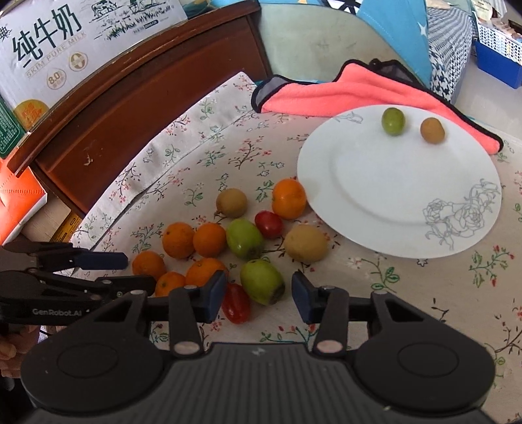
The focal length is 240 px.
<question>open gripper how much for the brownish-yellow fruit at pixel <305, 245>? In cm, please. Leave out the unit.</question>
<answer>3</answer>
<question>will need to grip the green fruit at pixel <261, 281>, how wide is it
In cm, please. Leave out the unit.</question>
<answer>3</answer>
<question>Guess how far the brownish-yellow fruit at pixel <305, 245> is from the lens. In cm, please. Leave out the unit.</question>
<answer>16</answer>
